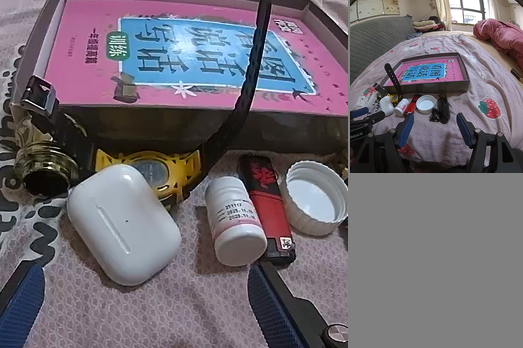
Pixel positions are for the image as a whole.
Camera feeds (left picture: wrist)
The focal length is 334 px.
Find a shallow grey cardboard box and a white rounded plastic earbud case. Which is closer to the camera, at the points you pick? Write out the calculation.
Shallow grey cardboard box: at (316, 131), depth ≈ 20.4 cm
White rounded plastic earbud case: at (124, 225), depth ≈ 16.0 cm
Depths: 16.0 < 20.4
Answer: white rounded plastic earbud case
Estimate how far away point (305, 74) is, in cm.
27.7
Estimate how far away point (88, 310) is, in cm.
15.1
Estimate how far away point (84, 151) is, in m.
0.178
